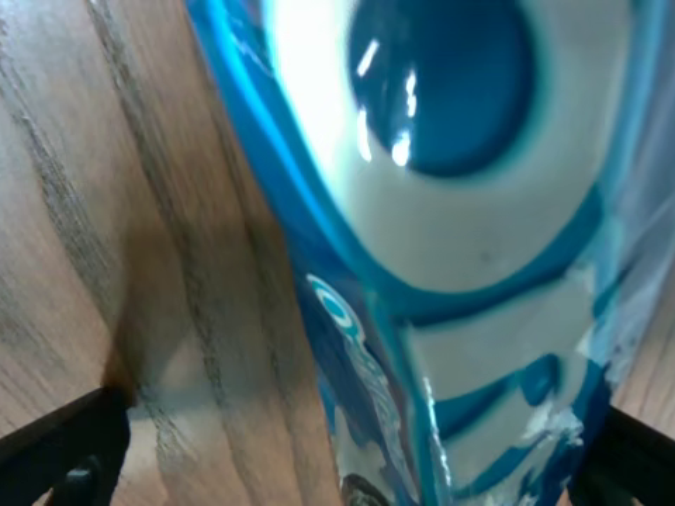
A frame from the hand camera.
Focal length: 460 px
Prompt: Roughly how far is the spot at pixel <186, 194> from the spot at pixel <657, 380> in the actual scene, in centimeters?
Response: Best guess: 13cm.

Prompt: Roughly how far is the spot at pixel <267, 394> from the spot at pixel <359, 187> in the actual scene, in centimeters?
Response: Best guess: 6cm.

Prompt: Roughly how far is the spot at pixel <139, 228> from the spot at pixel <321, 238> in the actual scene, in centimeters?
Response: Best guess: 3cm.

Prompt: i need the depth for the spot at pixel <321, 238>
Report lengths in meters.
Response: Roughly 0.07m from the viewpoint.

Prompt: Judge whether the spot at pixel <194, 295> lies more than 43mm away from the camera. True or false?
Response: true

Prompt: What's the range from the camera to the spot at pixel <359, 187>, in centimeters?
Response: Looks like 7cm.

